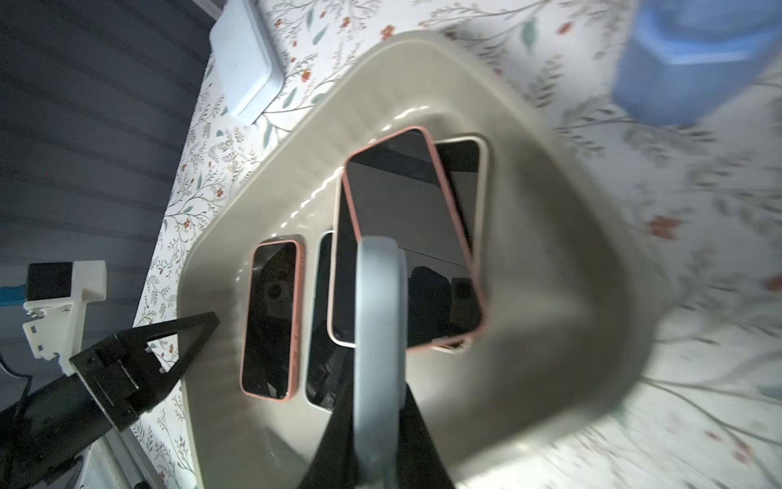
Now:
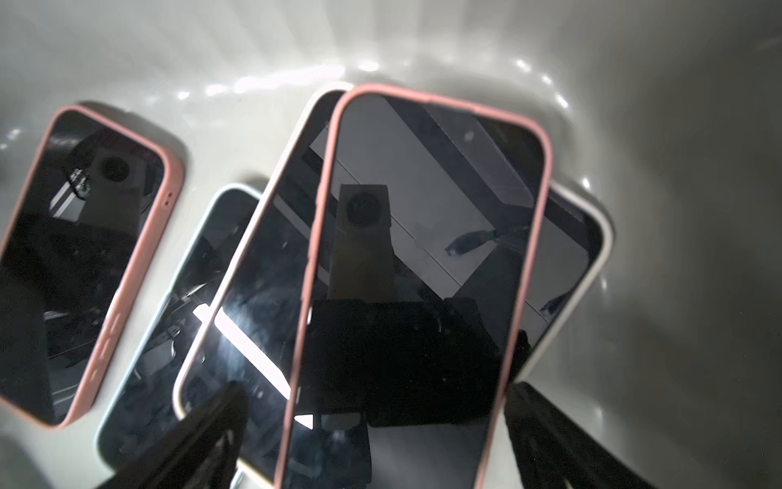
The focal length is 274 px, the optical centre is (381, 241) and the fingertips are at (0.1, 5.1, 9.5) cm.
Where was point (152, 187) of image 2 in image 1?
[294, 260]
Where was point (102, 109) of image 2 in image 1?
[268, 240]
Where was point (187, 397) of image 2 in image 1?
[335, 331]
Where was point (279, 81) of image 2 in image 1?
[327, 183]
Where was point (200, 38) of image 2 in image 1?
[294, 186]
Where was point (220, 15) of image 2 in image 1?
[295, 170]
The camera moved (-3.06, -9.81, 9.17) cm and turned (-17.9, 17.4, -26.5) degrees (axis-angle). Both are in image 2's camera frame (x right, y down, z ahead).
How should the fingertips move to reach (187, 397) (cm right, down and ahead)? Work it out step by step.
Match in image 1: (335, 331)
Lens distortion: small
Without the rotation = (335, 331) rotated by (17.9, -17.4, 26.5) degrees = (228, 198)
Parallax in y = 198 - 397 = -199 px
Pixels from centre = 198 - 241 = -43 px
Depth = (focal length * move down - pixels from centre * move ahead) / parallax = (274 * (-9.81) - (-43) * 9.17) / (-199) = (-2687.94 - (-394.31)) / (-199) = -2293.63 / (-199) = 11.5 cm
Right of the camera ≈ -8.2 cm
Down from the camera ≈ 6.1 cm
Offset = (right, down, depth) - fingertips = (-8.2, 6.1, 11.5) - (0.1, 5.1, 9.5) = (-8.3, 1.0, 2.0) cm
If I closed now, would that point be between the fingertips? no
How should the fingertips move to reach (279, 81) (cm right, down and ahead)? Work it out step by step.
Match in image 1: (327, 183)
Lens distortion: small, but non-square pixels can throw off triangulation
Depth ≈ 13.3 cm
Right of the camera ≈ -5.0 cm
Down from the camera ≈ -7.2 cm
Offset = (right, down, depth) - fingertips = (-5.0, -7.2, 13.3) - (0.1, 5.1, 9.5) = (-5.1, -12.3, 3.8) cm
If I closed now, would that point be between the fingertips? no
